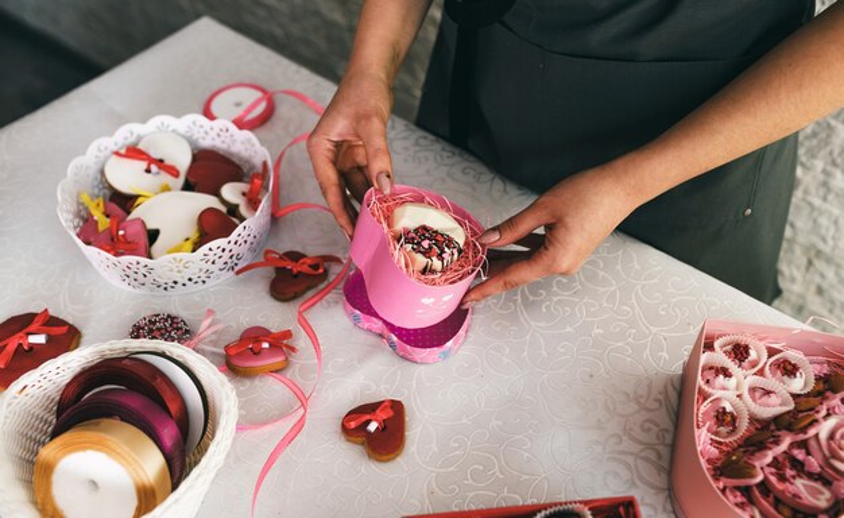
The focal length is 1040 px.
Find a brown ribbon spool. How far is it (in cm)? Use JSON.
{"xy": [128, 381], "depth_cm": 84.6}
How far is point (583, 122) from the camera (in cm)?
105.4
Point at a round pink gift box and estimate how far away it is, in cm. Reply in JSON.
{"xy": [391, 277], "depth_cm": 90.0}
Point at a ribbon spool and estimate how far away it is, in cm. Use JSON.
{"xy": [134, 417], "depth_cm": 81.2}
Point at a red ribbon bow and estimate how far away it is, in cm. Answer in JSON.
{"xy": [293, 265], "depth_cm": 101.3}
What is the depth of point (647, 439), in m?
0.93
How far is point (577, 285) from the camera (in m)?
1.03
